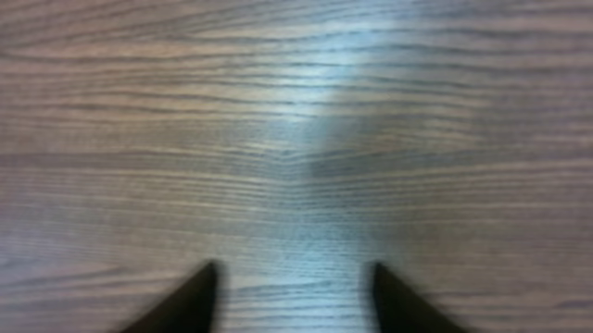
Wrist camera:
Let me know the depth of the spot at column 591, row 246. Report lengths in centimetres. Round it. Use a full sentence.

The spot at column 591, row 246 sits 17 centimeters from the camera.

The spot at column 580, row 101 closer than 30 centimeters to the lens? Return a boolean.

true

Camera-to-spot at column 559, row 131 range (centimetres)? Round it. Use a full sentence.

From the viewpoint of this photo, the spot at column 559, row 131 is 16 centimeters away.

